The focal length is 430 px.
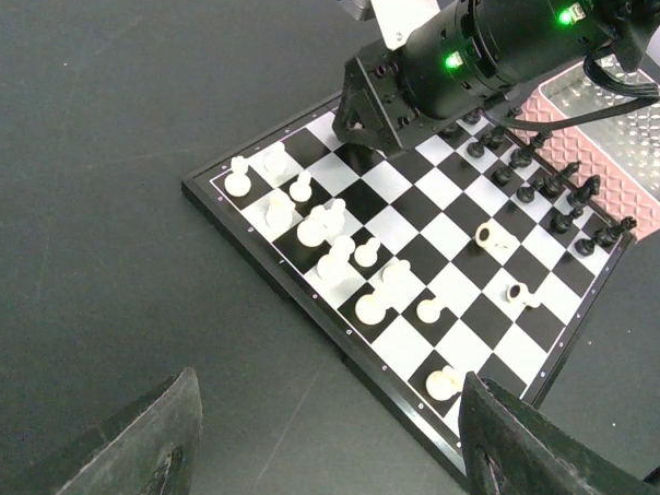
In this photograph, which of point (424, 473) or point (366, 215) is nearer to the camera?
point (424, 473)

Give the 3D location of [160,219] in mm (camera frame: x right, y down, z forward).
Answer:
(-118, -20, 296)

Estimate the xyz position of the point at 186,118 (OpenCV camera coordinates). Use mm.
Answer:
(-115, -103, 343)

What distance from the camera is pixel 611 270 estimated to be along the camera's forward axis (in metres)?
0.361

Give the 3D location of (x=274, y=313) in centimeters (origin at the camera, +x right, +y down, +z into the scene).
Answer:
(-3.7, 4.4, 28.4)

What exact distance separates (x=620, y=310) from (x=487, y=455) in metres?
0.355

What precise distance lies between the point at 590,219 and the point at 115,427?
41.8cm

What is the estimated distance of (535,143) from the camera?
37.1 cm

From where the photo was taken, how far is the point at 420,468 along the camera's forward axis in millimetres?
260

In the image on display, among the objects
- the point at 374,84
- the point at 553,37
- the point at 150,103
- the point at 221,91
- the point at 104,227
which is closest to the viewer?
the point at 553,37

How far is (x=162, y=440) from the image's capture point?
75 mm

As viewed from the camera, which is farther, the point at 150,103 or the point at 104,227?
the point at 150,103

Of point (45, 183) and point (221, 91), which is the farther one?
point (221, 91)

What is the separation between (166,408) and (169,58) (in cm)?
36.8

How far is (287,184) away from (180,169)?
0.081 meters

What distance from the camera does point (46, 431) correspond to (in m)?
0.222

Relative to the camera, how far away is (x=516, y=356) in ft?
0.969

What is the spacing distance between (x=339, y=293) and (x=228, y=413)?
100mm

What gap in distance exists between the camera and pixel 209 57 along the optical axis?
383 millimetres

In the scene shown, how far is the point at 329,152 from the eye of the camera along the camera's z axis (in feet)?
1.120

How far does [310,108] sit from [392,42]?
0.392 feet

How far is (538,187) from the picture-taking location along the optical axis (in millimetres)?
379

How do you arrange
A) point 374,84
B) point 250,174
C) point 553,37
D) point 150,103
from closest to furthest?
point 553,37
point 374,84
point 250,174
point 150,103
